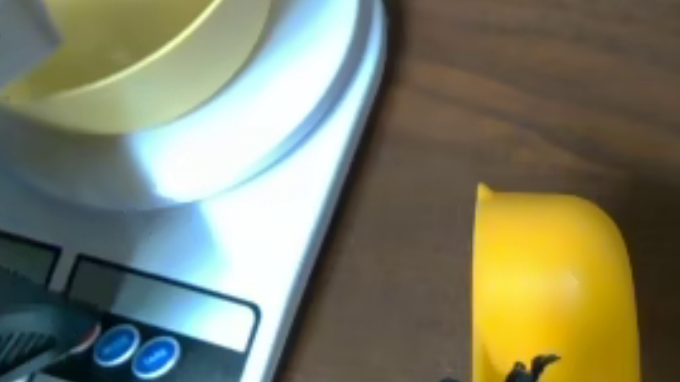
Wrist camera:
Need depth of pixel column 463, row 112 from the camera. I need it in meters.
Somewhere near 0.300 meters.
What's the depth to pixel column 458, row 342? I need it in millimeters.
Looks like 268 millimeters.
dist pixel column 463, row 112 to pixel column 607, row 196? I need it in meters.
Looks like 0.061 meters.
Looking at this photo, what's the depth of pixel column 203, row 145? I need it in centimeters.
Depth: 27.4 centimeters.
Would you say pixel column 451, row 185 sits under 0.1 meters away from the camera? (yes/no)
No.
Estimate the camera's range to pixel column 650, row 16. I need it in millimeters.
The depth is 300 millimeters.
